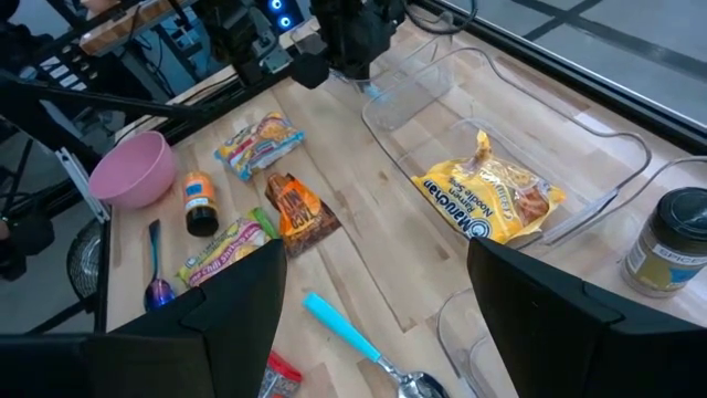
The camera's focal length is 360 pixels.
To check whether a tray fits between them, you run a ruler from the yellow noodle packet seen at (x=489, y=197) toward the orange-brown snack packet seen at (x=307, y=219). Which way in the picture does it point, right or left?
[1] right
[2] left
[2]
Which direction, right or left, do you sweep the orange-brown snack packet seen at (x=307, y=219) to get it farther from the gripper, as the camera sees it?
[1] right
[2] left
[2]
